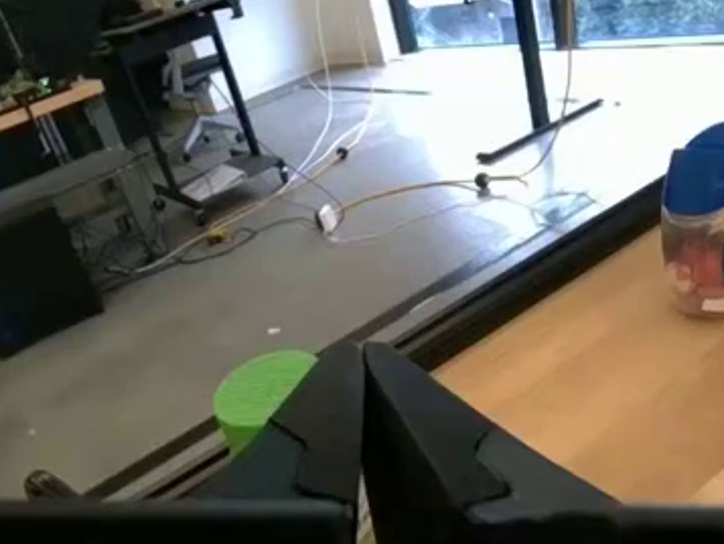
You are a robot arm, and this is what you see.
estimated 3D distance, pixel (694, 471) to pixel (370, 538): 0.134 metres
estimated 3D distance, pixel (495, 478) to pixel (548, 102): 2.982 metres
estimated 3D distance, pixel (682, 337) to pixel (550, 277): 0.094 metres
pixel (370, 538) range from camera: 0.263 metres
depth to pixel (548, 102): 2.849 metres
